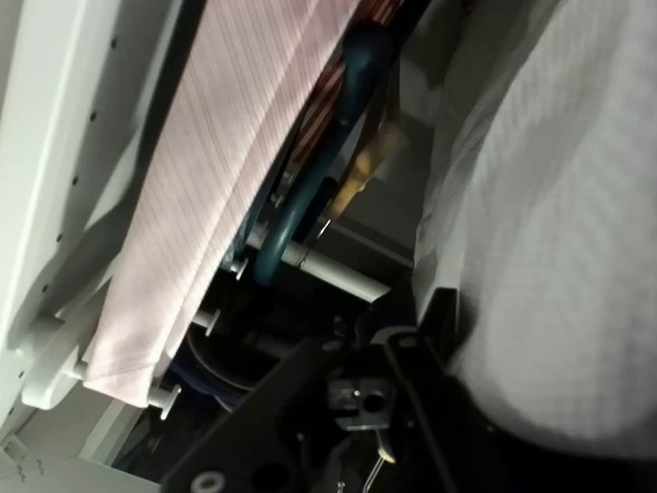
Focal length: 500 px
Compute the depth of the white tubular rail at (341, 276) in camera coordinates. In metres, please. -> 0.534 m
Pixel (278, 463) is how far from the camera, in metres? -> 0.087 m
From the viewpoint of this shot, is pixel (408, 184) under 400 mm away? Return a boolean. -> false
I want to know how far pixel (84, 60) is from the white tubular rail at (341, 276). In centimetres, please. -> 41.0 cm
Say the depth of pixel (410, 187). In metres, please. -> 0.718 m
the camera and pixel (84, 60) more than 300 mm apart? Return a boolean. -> false
